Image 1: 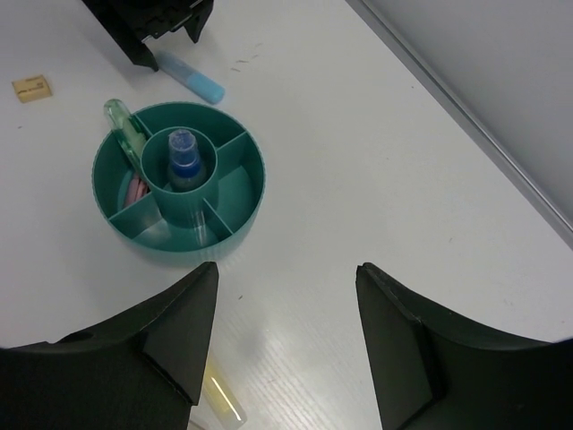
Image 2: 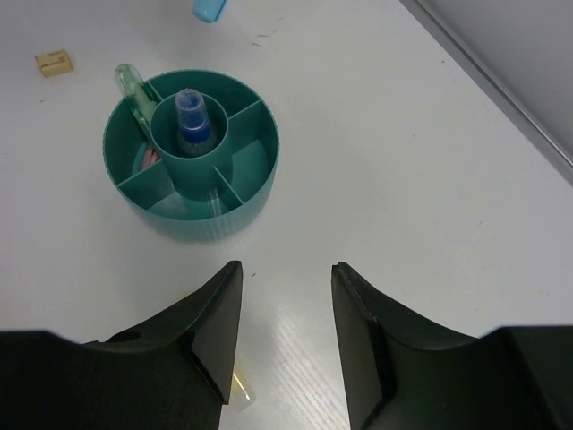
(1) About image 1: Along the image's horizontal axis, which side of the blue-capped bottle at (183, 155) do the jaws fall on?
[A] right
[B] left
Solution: A
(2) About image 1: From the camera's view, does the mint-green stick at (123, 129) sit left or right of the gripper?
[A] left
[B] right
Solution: A
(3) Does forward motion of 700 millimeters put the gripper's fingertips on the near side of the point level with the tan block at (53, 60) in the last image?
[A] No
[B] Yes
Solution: A
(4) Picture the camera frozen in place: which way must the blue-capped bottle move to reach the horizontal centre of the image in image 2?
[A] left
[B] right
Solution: B
